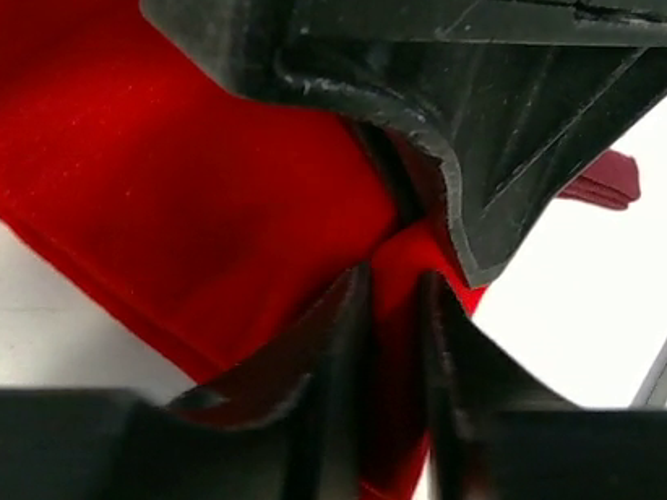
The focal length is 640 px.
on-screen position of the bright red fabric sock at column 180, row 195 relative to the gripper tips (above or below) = above
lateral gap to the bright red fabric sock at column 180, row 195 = 46 millimeters to the left
